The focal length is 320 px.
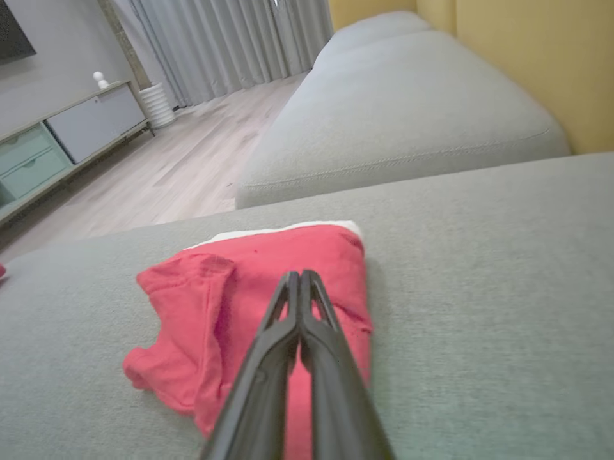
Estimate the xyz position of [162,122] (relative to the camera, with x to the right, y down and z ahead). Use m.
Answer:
(-1.423, -1.050, 3.117)

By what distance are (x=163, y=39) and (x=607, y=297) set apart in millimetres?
4214

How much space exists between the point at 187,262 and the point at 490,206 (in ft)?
0.85

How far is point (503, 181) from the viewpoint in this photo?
316 mm

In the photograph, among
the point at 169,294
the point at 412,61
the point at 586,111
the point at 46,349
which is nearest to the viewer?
the point at 169,294

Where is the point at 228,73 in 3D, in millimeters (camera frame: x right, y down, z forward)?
(-865, -1711, 3535)

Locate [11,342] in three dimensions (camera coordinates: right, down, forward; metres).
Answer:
(-0.309, 0.116, 0.300)

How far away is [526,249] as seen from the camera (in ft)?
0.75

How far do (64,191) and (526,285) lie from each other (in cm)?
286.1

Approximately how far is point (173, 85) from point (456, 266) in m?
4.18

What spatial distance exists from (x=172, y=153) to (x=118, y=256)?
2.09 meters

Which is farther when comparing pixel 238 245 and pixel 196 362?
pixel 238 245

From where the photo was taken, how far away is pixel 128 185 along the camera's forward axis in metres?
1.95

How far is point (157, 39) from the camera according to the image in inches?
135.24

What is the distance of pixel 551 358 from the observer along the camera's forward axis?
16.3 cm

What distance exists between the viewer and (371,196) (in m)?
0.36

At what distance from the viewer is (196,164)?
6.288 ft

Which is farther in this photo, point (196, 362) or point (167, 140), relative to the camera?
point (167, 140)

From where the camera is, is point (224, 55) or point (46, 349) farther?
point (224, 55)

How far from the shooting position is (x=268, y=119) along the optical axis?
2274 mm

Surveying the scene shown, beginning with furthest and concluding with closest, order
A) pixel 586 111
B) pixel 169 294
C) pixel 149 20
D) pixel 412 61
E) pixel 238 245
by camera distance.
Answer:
pixel 149 20
pixel 412 61
pixel 586 111
pixel 238 245
pixel 169 294

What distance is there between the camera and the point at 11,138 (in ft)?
5.75

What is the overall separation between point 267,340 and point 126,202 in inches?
75.45
